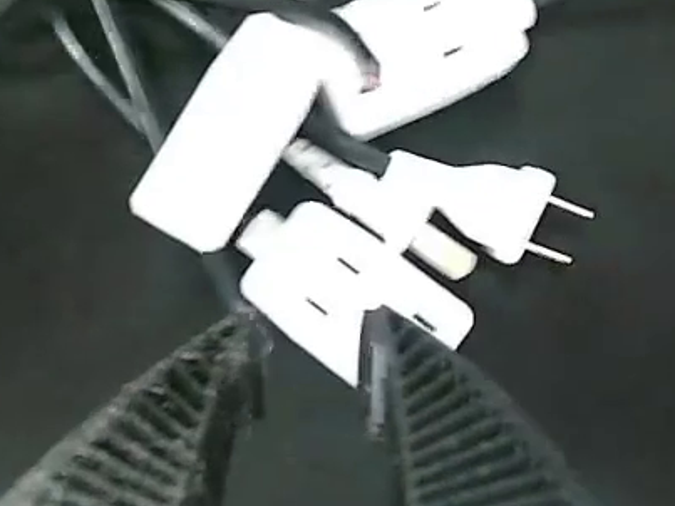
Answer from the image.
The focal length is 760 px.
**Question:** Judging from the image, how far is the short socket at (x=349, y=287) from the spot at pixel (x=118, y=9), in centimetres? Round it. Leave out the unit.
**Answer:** 9

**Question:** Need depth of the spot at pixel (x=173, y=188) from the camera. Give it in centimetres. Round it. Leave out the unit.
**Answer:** 16

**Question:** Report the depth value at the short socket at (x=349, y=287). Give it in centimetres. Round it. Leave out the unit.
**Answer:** 18

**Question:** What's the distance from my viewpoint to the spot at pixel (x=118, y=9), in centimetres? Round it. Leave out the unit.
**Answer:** 19

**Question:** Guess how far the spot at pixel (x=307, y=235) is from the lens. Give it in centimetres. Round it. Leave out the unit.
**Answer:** 18

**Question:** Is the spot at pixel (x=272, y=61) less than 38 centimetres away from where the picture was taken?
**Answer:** yes

